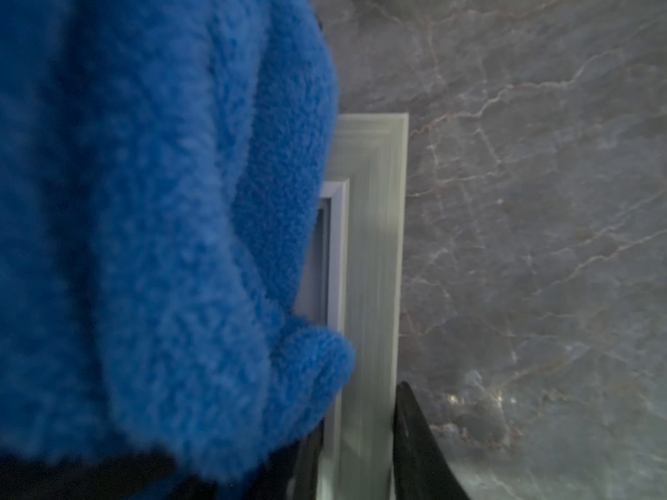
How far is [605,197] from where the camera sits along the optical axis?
0.08 meters

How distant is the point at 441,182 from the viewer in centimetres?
9.3

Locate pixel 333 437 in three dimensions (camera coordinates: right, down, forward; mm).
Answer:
(0, 56, 90)

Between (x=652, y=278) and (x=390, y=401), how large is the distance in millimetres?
88

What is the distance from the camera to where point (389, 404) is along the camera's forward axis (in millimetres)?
87

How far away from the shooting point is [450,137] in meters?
0.09

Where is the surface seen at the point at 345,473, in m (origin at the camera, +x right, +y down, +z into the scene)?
(0.004, 0.067, 0.090)

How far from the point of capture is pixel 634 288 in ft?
0.27

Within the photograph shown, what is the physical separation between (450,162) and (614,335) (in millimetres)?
73

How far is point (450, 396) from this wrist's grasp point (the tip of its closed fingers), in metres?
0.03

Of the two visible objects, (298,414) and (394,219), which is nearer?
(298,414)

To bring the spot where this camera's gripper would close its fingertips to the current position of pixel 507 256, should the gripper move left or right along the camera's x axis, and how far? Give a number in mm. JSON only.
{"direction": "right", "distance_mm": 47}

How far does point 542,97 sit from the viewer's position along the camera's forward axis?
3.32 inches

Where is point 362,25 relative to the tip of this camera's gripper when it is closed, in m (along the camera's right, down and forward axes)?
(0.000, -0.122, 0.000)

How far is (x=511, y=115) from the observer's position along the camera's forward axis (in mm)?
87

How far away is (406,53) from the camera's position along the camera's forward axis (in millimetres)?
92

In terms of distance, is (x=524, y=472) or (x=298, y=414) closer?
(x=298, y=414)

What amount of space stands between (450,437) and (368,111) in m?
0.11

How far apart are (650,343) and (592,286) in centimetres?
2.4

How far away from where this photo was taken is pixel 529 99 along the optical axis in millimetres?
85

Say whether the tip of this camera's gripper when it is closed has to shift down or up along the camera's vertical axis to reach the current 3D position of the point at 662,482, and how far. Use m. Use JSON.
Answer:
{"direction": "down", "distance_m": 0.019}

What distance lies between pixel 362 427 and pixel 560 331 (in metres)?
0.07

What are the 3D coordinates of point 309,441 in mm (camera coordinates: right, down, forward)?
(-6, 48, 77)
